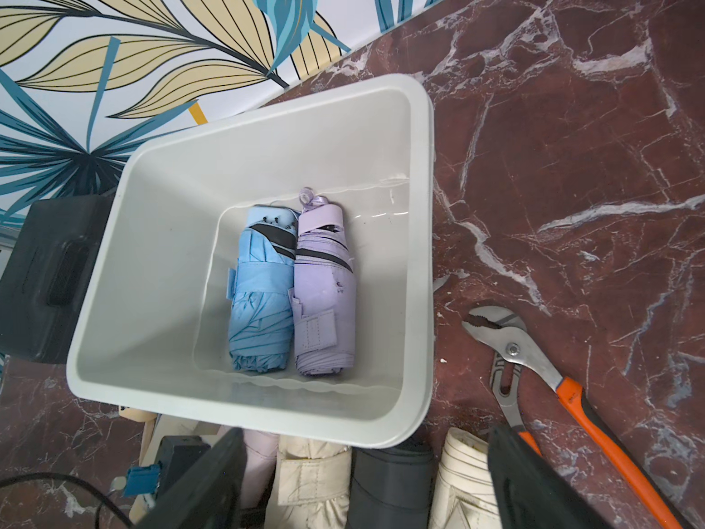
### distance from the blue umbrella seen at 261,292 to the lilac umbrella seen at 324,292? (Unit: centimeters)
I'd say 7.1 centimeters.

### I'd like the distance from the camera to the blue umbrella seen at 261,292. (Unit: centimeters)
31.4 centimeters or so.

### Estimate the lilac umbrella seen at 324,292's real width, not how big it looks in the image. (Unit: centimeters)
About 6.4 centimeters, judging by the image.

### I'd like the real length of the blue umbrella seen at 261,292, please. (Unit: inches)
close to 6.6 inches

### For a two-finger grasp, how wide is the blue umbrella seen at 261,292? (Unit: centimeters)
Just about 6.4 centimeters.

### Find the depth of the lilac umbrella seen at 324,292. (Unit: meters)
Roughly 0.295 meters from the viewpoint.

